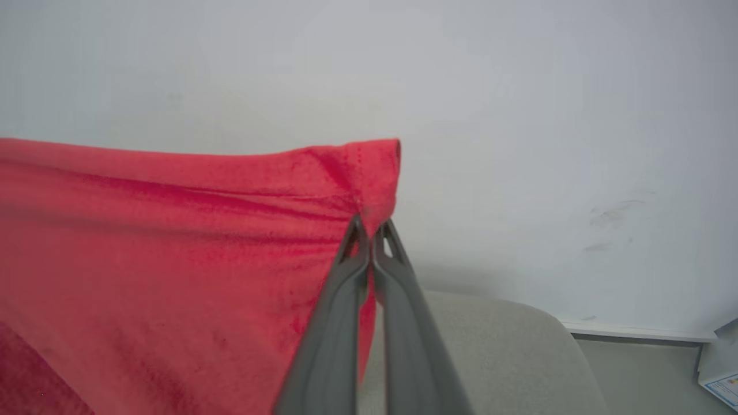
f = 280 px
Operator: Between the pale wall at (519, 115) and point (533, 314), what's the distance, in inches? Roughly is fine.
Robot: 13 inches
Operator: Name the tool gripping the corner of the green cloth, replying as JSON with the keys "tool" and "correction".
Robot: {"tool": "a two-fingered gripper", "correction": "the cloth is red, not green"}
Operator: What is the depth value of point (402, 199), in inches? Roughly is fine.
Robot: 20 inches
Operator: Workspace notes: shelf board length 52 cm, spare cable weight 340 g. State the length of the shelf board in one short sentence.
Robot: The shelf board is 52 cm long.
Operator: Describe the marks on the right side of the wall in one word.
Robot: Scuffs
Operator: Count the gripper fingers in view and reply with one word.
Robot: Two
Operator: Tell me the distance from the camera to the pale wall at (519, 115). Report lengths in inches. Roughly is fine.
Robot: 15 inches
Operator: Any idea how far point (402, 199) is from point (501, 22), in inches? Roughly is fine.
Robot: 11 inches
